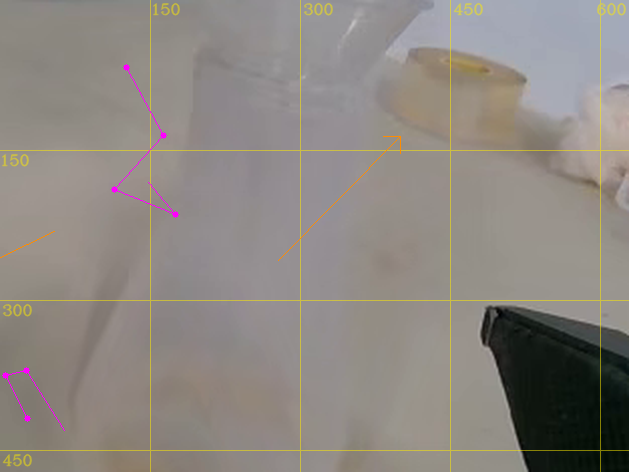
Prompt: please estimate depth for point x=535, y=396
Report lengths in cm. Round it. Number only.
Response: 10

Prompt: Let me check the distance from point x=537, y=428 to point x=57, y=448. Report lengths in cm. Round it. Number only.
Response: 19

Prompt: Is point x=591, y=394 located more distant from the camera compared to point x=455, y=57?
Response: no

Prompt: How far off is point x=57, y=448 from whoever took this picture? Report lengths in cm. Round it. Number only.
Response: 25

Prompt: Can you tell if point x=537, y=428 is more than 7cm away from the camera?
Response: yes

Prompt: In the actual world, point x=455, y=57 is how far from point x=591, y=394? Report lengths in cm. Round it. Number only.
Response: 68

